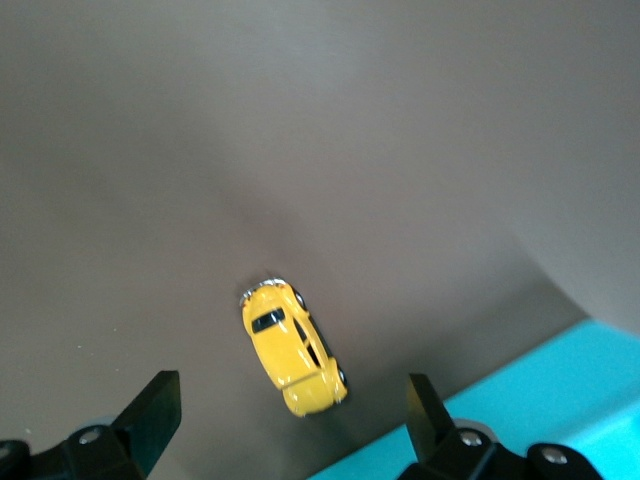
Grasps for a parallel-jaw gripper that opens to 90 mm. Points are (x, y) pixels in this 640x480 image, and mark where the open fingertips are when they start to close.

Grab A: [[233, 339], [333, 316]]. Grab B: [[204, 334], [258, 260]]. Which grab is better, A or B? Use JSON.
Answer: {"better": "A", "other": "misses"}

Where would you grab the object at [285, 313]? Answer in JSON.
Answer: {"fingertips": [[256, 360], [330, 329]]}

